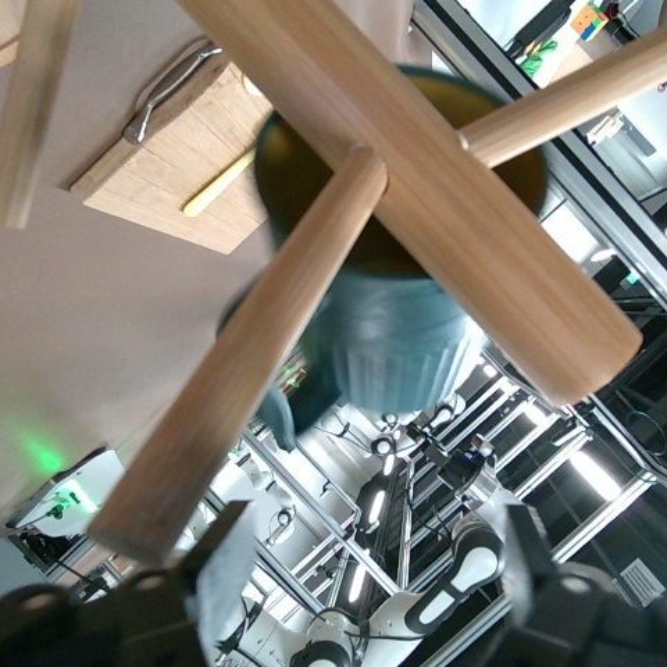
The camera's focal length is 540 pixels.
The horizontal offset in the image from the tool tip to the cutting board at pixel (x=142, y=184) is 21.8 cm left.
